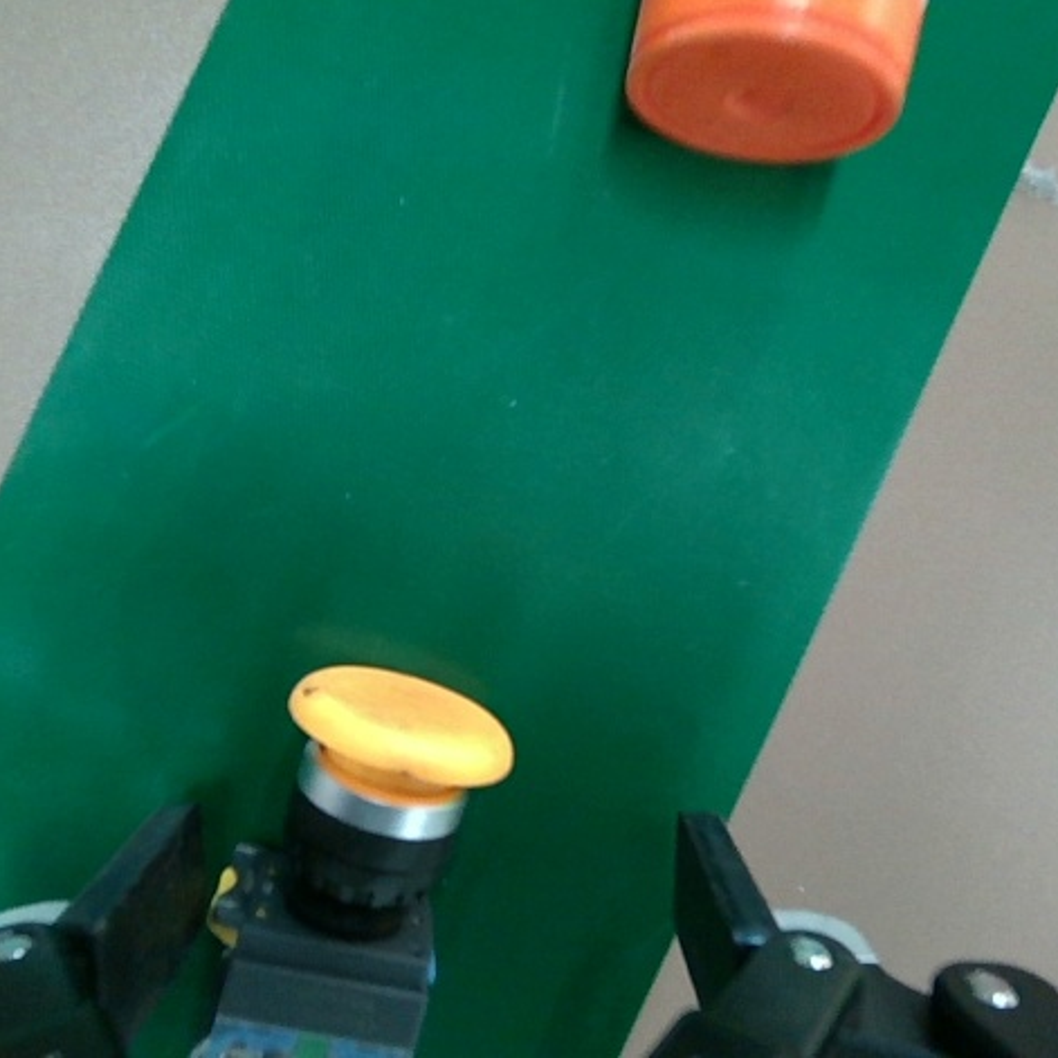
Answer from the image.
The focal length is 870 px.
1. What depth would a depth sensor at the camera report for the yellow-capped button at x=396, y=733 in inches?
5.4 in
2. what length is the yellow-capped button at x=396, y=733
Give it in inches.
1.5 in
